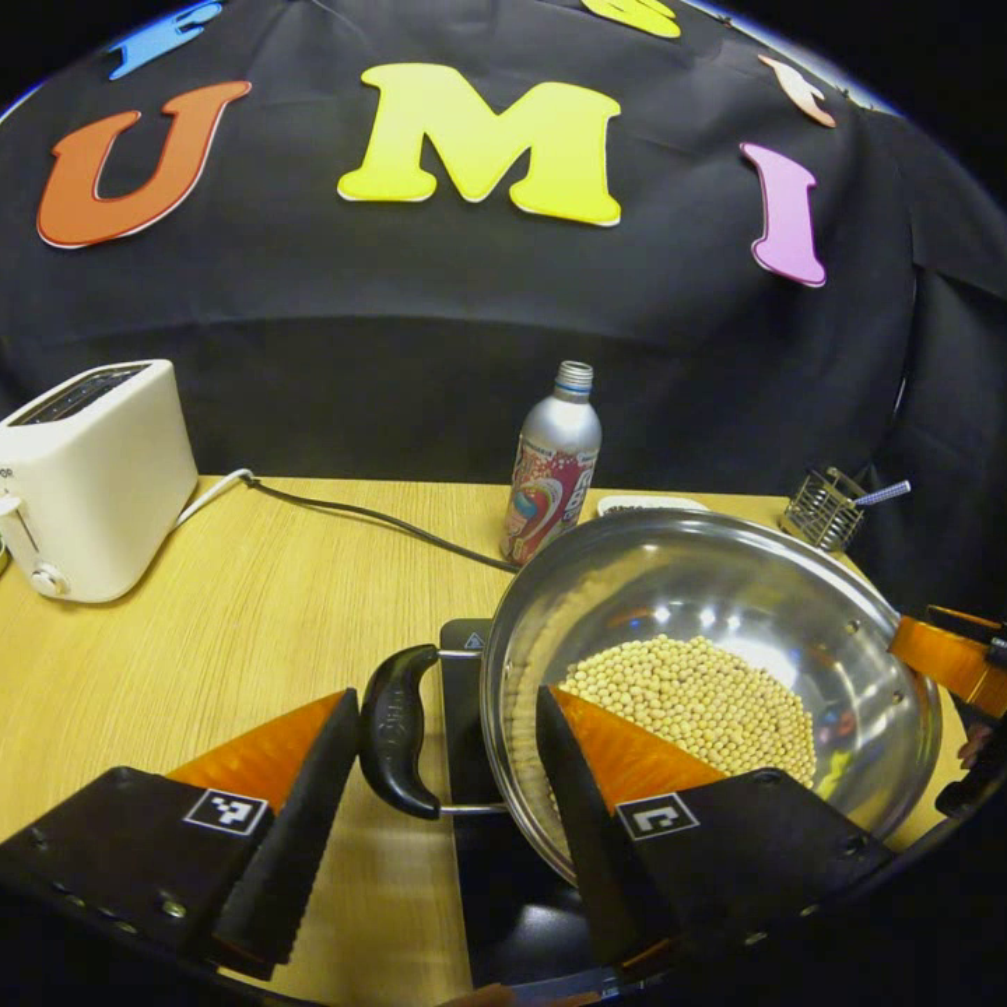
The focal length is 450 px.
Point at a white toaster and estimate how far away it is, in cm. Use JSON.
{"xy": [81, 476], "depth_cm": 22.5}
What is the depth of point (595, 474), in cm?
59.7
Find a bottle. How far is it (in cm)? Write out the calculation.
Location: (550, 476)
Endpoints: (516, 457), (593, 472)
Size in pixels = √((593 − 516)² + (472 − 457)²) = 78 px
Real size ≈ 5.8 cm
Depth = focal length × real size ÷ size in pixels = 450 × 5.8 ÷ 78 = 33.5 cm
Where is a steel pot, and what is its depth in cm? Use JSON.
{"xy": [691, 581], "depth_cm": 22.7}
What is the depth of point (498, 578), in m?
0.37
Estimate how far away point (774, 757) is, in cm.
15.9
